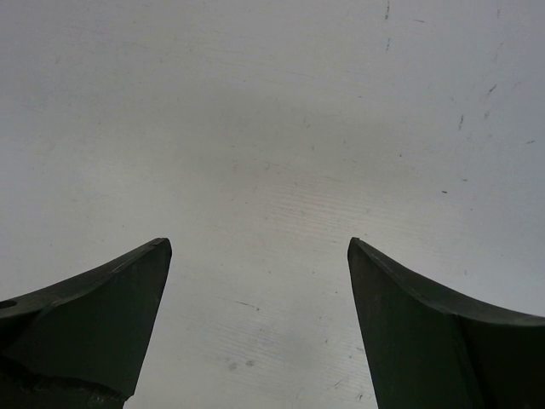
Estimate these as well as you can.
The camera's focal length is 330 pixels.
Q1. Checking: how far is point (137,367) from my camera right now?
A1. 4.5 inches.

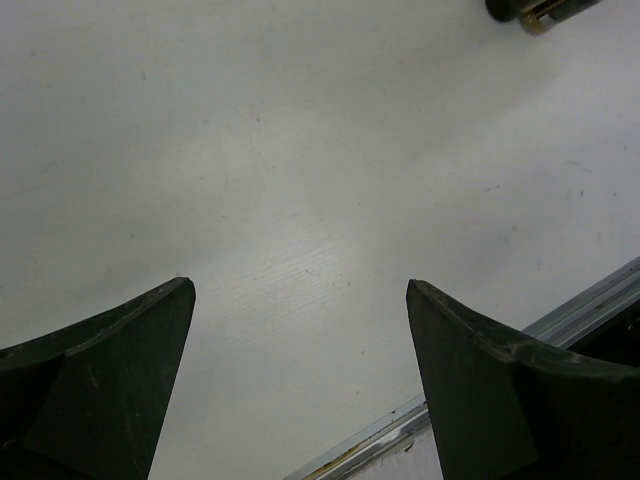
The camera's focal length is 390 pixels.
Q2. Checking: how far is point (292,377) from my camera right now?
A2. 13.4 inches.

